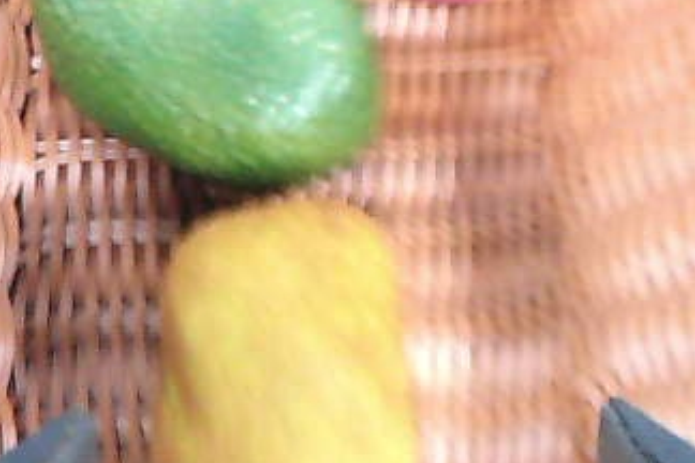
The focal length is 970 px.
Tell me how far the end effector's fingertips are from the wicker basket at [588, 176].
129 mm.

